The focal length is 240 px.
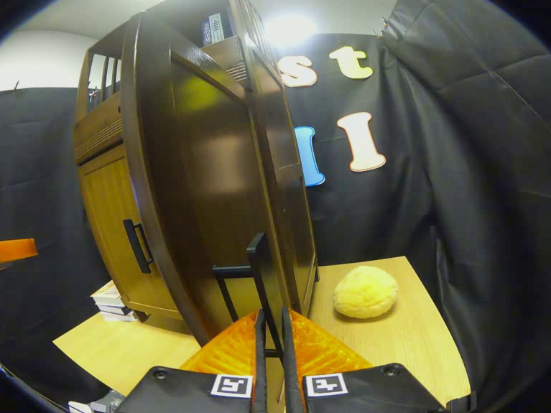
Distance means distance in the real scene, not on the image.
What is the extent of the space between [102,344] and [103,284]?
476 mm

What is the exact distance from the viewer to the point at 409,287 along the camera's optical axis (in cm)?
57.5

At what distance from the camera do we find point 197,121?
6.19 inches

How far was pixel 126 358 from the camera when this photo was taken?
14.47 inches

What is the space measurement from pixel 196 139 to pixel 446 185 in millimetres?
987

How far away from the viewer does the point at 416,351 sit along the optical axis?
32.1 centimetres

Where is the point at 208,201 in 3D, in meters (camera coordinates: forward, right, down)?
(0.163, -0.049, -0.004)

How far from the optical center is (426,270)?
2.887 ft

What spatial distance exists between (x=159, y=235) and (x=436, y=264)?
43.23 inches

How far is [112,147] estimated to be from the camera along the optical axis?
0.425 meters

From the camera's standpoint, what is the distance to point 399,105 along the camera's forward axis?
884 mm

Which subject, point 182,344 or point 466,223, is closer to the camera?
point 182,344

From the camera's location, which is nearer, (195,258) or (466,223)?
(195,258)

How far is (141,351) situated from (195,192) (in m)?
0.591

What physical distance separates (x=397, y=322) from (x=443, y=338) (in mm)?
140

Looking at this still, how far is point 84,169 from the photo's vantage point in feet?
1.506

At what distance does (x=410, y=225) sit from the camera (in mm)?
905

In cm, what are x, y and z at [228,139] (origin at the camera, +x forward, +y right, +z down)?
(21.8, -4.6, -7.6)

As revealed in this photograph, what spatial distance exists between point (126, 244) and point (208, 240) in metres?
0.468

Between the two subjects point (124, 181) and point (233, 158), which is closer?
point (233, 158)

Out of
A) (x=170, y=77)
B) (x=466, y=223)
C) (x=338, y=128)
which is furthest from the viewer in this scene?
(x=338, y=128)

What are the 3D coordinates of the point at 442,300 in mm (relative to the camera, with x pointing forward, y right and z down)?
(731, 738, 458)

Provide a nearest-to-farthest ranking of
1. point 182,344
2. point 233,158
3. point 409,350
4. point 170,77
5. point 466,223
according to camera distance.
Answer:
point 170,77 < point 233,158 < point 409,350 < point 182,344 < point 466,223
